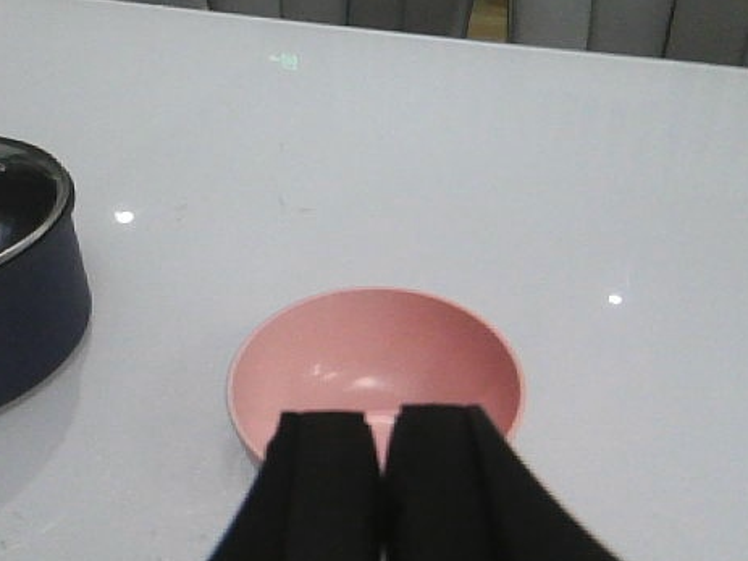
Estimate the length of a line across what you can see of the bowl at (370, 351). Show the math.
Physical size ≈ 13.0 cm
Edge pixels: (230, 375), (521, 375)
Size in the image = 521 − 230 = 291 px
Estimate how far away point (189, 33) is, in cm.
91.1
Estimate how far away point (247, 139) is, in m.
0.688
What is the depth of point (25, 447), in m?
0.401
